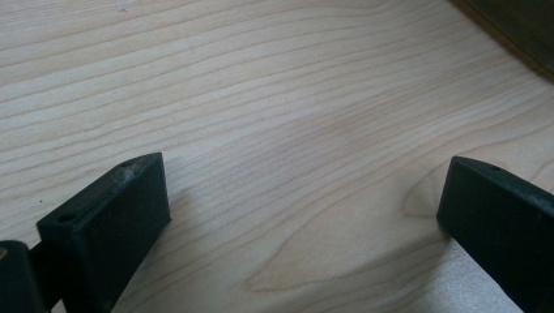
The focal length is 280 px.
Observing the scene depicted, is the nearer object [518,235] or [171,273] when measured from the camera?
[518,235]

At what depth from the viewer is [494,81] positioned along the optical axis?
0.122 m

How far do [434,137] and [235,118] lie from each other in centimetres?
7.8

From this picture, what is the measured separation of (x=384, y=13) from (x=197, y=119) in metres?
0.105

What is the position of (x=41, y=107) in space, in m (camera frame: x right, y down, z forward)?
(-0.097, -0.020, 0.115)

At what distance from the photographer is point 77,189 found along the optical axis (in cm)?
10.0

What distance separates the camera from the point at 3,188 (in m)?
0.100

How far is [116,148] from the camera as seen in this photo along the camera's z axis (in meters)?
0.107

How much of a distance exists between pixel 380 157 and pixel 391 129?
1.3 cm

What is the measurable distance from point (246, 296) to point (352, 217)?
43mm

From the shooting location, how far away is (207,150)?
10.7 centimetres

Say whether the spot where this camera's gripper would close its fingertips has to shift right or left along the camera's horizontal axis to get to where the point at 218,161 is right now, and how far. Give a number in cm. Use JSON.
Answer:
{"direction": "left", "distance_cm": 3.1}

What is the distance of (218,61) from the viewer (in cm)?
12.5

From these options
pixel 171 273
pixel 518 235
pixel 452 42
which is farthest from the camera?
pixel 452 42

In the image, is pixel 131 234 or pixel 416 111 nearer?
pixel 131 234

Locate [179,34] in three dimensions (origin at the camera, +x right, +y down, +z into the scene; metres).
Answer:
(-0.046, -0.057, 0.132)

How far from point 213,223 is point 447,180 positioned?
0.074 m

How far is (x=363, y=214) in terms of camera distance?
0.320 ft

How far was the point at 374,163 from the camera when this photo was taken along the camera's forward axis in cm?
10.6

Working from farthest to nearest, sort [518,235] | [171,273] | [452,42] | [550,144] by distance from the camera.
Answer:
[452,42] > [550,144] > [171,273] > [518,235]

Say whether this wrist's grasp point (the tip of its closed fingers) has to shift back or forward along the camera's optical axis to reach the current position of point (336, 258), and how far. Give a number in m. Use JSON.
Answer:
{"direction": "back", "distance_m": 0.022}

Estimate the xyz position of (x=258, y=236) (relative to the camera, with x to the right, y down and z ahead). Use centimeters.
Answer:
(-0.6, 2.7, 9.4)

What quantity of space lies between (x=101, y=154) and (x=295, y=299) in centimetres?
8.7

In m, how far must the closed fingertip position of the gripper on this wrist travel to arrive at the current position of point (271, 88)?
0.039

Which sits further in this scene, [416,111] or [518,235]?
[416,111]

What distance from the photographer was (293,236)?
0.309 feet

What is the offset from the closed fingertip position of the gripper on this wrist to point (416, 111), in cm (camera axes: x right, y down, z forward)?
(4.7, -2.6, 0.2)
